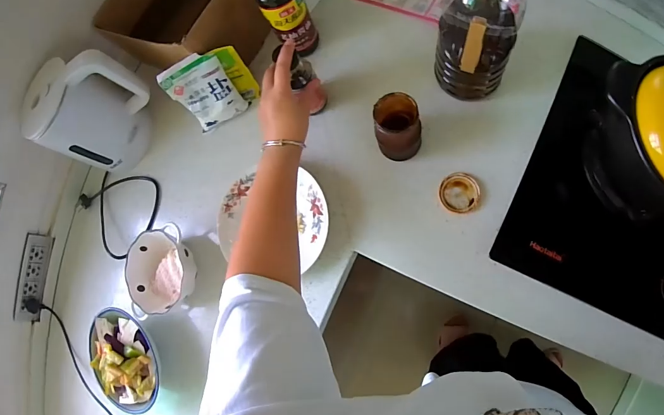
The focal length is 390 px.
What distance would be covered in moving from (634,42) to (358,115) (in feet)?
1.711

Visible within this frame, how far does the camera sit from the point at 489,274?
19.65 inches

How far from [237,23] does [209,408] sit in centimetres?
52.8

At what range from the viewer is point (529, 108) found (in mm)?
522

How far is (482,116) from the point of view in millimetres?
539

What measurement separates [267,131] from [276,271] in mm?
186

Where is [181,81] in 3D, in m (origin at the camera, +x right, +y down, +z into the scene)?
(-0.237, -0.188, 0.540)

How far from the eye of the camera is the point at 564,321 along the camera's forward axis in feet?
1.512

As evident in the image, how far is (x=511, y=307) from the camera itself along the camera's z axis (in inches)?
19.05

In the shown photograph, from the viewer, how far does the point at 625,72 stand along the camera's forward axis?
0.333 m

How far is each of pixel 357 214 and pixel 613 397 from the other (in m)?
1.219

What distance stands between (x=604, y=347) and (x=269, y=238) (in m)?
0.488

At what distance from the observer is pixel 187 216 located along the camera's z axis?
0.630 meters

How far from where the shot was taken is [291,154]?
459mm

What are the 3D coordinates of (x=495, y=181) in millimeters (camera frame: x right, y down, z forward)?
(229, -39, 515)

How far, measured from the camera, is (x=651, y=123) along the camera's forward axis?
31.6cm

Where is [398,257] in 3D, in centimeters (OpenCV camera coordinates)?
(9.3, 7.1, 53.8)

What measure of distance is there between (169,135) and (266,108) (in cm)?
29.9
